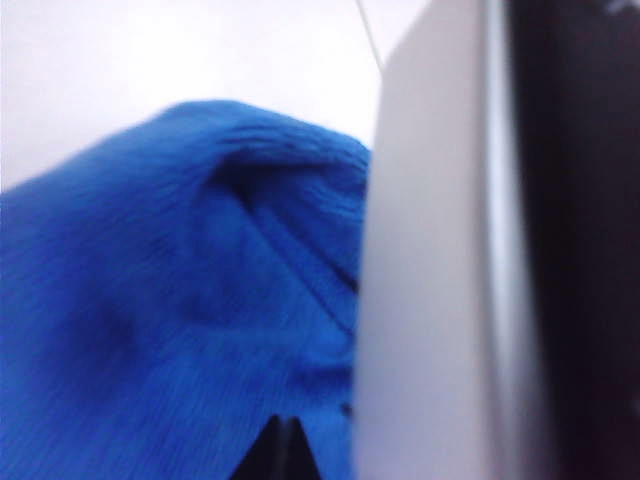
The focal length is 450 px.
Find out if pixel x=187, y=259 is farther than 0.18 meters from the camera
1. No
2. Yes
1

What's the spatial distance between pixel x=356, y=54 and pixel x=187, y=259?
1. 0.222 meters
2. 0.127 meters
3. 0.385 meters
4. 0.671 meters
2

what depth is pixel x=115, y=34 at
1. 0.145 meters
2. 0.668 meters
3. 0.311 meters
4. 1.433 meters
1

what is distance of pixel x=177, y=415 to the camera
1. 0.051 meters
2. 0.084 meters
3. 0.139 meters
4. 0.031 meters
3

What distance is pixel x=294, y=52 from the camera at?
1. 0.041 meters
2. 0.184 meters
3. 0.389 meters
4. 0.087 meters
2

Which of the two, pixel x=92, y=19 or pixel x=356, y=54, is further from the camera?
1. pixel x=92, y=19
2. pixel x=356, y=54
2

How far from the camera would you say pixel x=209, y=203 is?
1. 0.223 meters
2. 0.131 meters
2

distance pixel x=209, y=203 and pixel x=294, y=52
1. 0.056 meters
2. 0.087 meters
3. 0.023 meters
4. 0.036 meters
2

